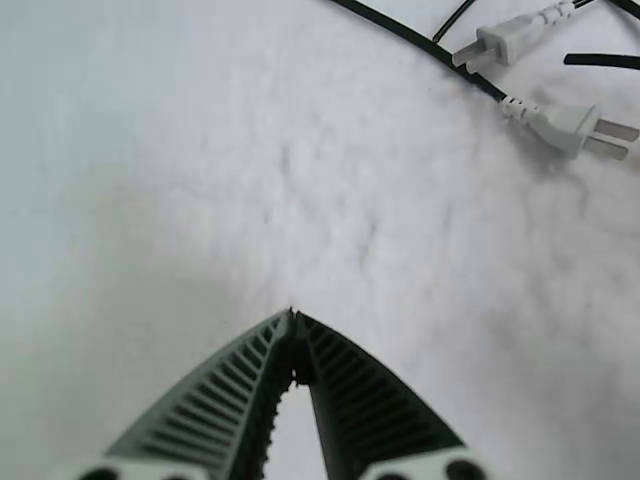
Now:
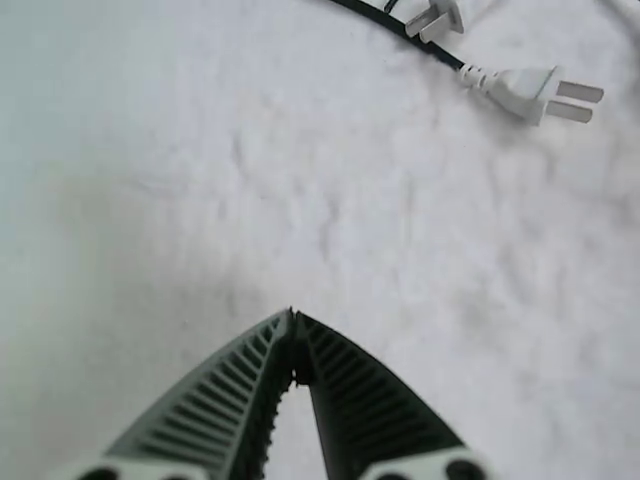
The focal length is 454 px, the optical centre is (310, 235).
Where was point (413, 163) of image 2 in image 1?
[451, 186]
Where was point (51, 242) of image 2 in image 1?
[101, 234]
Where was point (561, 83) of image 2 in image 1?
[599, 121]
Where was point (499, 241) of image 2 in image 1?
[530, 267]
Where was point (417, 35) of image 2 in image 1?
[463, 65]
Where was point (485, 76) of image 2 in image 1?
[526, 109]
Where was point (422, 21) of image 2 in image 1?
[469, 53]
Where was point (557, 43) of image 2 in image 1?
[598, 83]
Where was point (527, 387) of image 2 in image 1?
[547, 410]
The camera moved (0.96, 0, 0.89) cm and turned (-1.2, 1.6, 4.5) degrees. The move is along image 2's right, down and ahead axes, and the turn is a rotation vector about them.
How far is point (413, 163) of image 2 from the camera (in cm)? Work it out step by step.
Same point in image 1: (451, 186)
Lens distortion: small
Without the rotation = (451, 186) rotated by (1.2, -1.6, -4.5) degrees = (433, 166)
Shift in x = 433 - 413 = 20 px
Pixels from centre = 433 - 310 = 123 px
Depth = (focal length * move right - pixels from centre * move ahead) / shift = (454 * 0.96 - 123 * 0.89) / 20 = (435.84 - 109.47) / 20 = 326.37 / 20 = 16.3 cm
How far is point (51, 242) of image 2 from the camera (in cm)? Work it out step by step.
Same point in image 1: (101, 234)
Lens distortion: small
Without the rotation = (101, 234) rotated by (1.2, -1.6, -4.5) degrees = (86, 242)
Shift in x = 86 - 51 = 35 px
Pixels from centre = 86 - 310 = -224 px
Depth = (focal length * move right - pixels from centre * move ahead) / shift = (454 * 0.96 - (-224) * 0.89) / 35 = (435.84 - (-199.36)) / 35 = 635.2 / 35 = 18.1 cm
